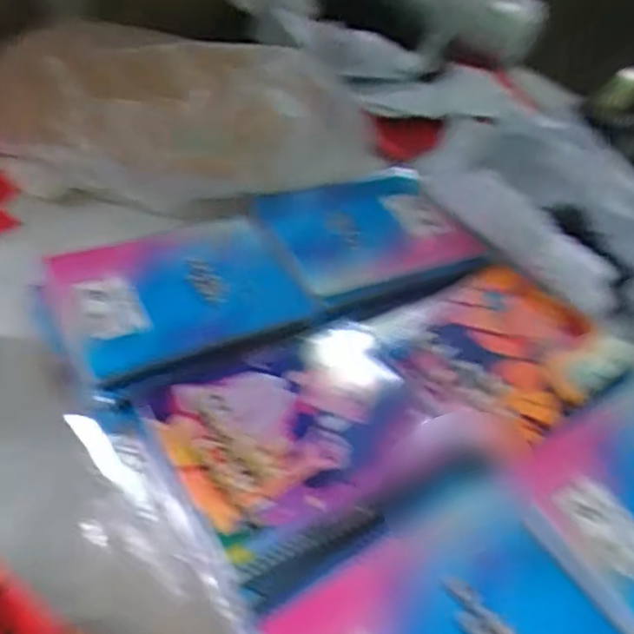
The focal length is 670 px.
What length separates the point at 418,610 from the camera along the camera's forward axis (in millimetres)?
422

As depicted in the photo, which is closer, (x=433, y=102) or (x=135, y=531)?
(x=135, y=531)

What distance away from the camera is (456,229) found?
2.272ft

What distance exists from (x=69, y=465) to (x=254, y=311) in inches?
7.66

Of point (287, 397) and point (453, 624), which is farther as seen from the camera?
point (287, 397)

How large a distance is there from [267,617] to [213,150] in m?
0.416

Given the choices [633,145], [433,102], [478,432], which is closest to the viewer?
[478,432]

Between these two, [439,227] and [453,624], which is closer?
[453,624]

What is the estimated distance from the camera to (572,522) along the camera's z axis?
1.558 feet

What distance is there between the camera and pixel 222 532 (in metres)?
0.432

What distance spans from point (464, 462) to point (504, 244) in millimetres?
257

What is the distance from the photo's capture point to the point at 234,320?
1.853 feet

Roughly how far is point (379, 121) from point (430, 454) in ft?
1.535

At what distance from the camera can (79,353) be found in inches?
21.36

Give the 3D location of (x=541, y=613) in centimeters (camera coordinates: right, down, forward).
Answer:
(14.4, 19.1, 43.0)

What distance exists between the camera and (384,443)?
49.5cm

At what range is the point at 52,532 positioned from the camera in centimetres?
43.8

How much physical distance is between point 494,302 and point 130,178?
1.206 feet

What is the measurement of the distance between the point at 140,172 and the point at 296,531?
0.377 metres

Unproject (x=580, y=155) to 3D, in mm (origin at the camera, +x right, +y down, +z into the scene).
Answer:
(290, -178, 737)

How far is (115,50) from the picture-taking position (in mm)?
686

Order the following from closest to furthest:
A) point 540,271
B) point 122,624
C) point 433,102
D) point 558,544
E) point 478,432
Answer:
1. point 122,624
2. point 558,544
3. point 478,432
4. point 540,271
5. point 433,102

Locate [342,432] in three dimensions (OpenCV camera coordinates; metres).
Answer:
(0.019, 0.086, 0.501)
